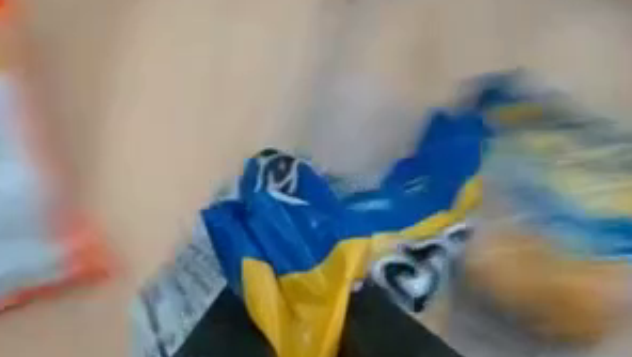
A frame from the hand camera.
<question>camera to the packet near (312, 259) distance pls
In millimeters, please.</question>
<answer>90mm</answer>
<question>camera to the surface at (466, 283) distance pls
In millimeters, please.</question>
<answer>338mm</answer>
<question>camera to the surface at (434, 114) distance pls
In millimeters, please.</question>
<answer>372mm</answer>
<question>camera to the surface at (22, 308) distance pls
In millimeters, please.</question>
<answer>270mm</answer>
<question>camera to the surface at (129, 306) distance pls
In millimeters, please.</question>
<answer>287mm</answer>
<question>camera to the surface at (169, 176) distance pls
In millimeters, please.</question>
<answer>311mm</answer>
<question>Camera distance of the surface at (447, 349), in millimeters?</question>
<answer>78mm</answer>
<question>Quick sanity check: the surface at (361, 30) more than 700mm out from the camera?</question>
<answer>No</answer>
